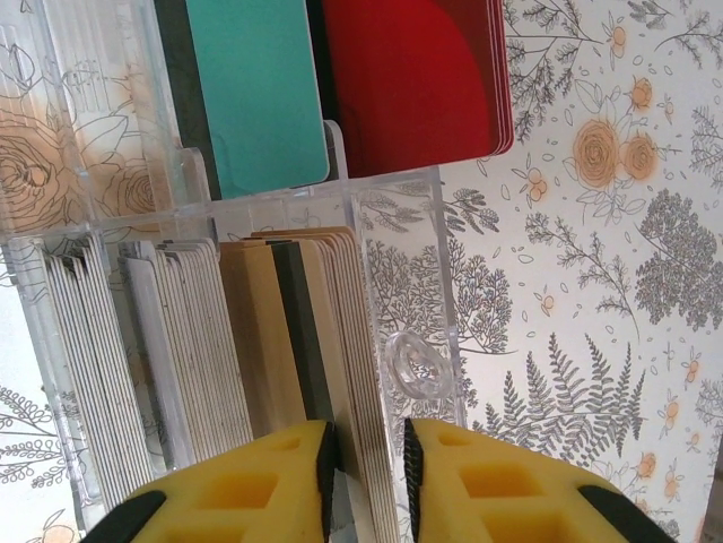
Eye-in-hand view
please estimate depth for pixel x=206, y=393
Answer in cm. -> 9.1
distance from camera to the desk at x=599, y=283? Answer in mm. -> 271
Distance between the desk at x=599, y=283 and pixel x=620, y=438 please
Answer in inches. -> 4.4
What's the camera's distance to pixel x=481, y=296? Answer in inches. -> 9.1
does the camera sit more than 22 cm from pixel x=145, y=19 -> No
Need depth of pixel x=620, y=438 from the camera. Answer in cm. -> 29.4
